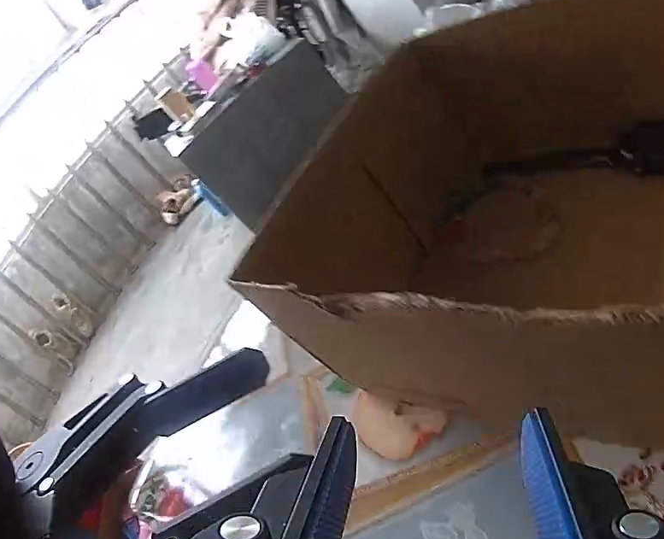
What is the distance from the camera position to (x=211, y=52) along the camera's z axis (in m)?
1.914

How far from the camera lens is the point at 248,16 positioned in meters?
1.842

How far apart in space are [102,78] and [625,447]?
107.60 inches

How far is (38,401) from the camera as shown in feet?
7.300

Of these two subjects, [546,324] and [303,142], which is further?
[303,142]

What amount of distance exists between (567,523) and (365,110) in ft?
0.924

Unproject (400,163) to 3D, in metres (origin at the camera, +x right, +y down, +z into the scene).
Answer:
(0.043, -0.069, 0.335)

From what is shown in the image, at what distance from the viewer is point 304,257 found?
296mm

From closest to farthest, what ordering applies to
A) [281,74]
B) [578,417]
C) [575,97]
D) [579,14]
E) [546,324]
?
[546,324] → [578,417] → [579,14] → [575,97] → [281,74]

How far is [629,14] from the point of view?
9.11 inches

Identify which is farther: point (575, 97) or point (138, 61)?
point (138, 61)

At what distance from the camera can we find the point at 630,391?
14.7cm

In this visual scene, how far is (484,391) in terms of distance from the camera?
0.208m

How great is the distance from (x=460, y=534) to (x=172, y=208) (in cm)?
248.6

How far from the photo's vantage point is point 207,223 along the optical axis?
2233 millimetres

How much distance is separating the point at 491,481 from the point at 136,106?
2.679m

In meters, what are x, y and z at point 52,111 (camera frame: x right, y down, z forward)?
(-1.391, -0.765, 2.226)

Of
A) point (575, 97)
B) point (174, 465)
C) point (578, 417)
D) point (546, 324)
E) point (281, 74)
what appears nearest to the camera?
point (546, 324)

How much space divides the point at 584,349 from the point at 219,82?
5.679 ft

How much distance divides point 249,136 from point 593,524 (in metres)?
1.667

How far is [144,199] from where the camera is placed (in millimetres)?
2559

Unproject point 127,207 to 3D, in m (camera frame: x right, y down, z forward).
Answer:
(-1.040, -0.317, 2.507)
